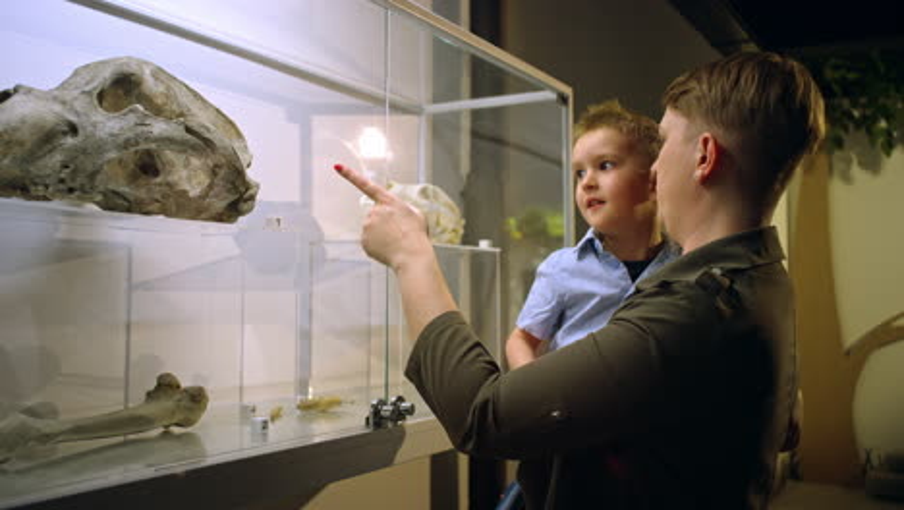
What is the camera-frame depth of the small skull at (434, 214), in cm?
186.6
